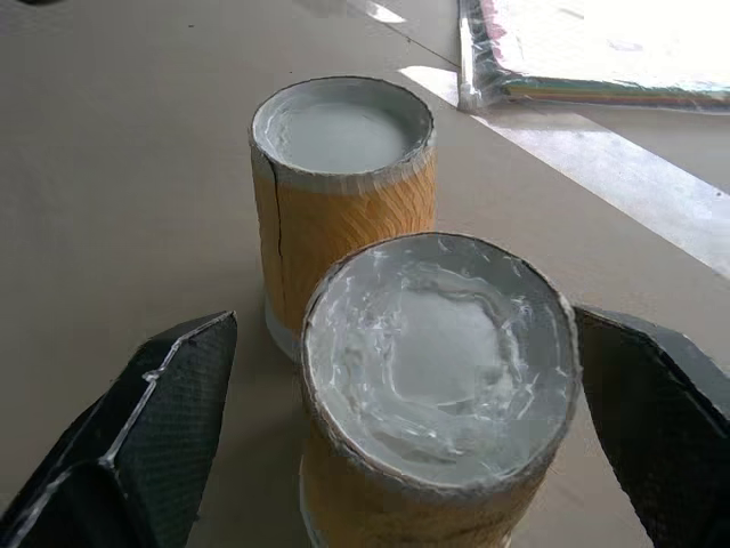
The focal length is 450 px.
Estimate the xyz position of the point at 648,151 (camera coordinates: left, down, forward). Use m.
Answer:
(-0.159, -0.066, 0.244)

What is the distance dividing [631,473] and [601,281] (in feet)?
0.414

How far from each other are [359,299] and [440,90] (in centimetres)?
23.5

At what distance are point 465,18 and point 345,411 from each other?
1.175 feet

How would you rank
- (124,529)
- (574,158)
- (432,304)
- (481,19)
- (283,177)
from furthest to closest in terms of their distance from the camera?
(481,19)
(574,158)
(283,177)
(432,304)
(124,529)

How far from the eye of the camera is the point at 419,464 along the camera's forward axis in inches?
2.67

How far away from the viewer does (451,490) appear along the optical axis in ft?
0.216

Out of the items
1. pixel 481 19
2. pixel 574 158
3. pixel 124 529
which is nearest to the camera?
pixel 124 529

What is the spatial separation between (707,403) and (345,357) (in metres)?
0.052

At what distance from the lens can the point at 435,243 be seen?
3.54 inches

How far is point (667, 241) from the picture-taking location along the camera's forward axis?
200 millimetres

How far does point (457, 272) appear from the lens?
0.088 m

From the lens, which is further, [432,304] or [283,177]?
[283,177]

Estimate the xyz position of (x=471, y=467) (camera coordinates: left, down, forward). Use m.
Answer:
(-0.017, 0.029, 0.067)

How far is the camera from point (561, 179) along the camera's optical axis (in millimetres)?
227

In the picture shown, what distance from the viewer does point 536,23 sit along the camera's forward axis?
331 mm

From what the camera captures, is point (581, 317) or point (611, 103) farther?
point (611, 103)

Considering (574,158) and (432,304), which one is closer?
(432,304)

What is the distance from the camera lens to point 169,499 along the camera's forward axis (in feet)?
0.223

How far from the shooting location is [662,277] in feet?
0.610

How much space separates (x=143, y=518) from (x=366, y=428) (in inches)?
1.31

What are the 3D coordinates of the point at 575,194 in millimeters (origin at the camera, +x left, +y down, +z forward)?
(-106, -38, 219)
